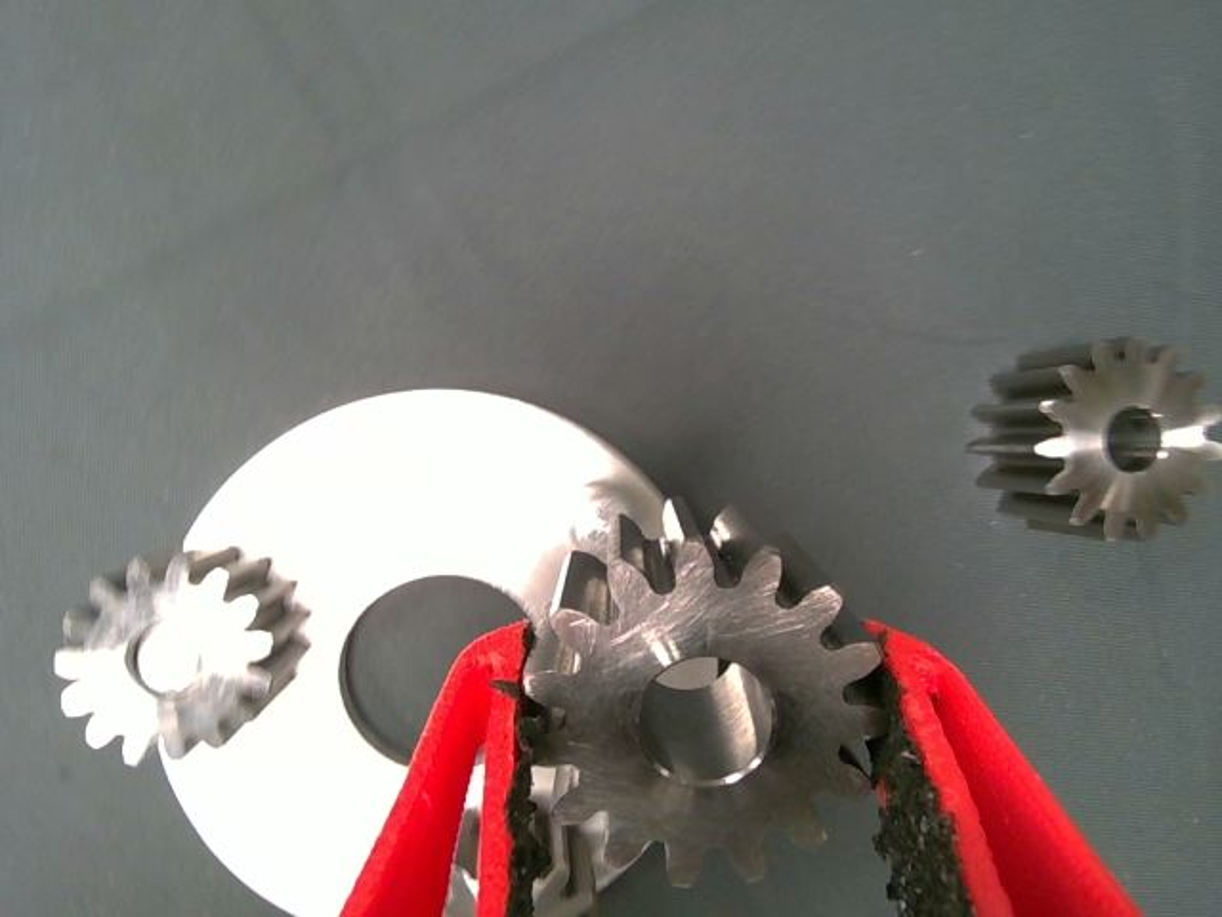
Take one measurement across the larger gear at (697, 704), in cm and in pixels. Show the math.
Actual span: about 3.8 cm
Edge pixels: (560, 587), (814, 804)
Apparent span = sqrt((814 - 560)^2 + (804 - 587)^2) = 334 px
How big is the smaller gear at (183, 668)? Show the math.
Actual span: about 3.7 cm
Edge pixels: (165, 565), (196, 742)
Apparent span = sqrt((196 - 165)^2 + (742 - 565)^2) = 180 px
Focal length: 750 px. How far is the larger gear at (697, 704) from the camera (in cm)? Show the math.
Depth = focal length * actual span / apparent span = 750 * 3.8 / 334 = 8.5 cm
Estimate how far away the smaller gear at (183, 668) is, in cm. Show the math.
Depth = focal length * actual span / apparent span = 750 * 3.7 / 180 = 15.4 cm
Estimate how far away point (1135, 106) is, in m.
0.212
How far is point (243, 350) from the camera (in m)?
0.184
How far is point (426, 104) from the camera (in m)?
0.187
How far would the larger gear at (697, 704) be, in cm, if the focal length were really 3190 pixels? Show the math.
Depth = focal length * actual span / apparent span = 3190 * 3.8 / 334 = 36.3 cm
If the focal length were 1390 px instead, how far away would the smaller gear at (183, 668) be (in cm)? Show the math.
Depth = focal length * actual span / apparent span = 1390 * 3.7 / 180 = 28.6 cm
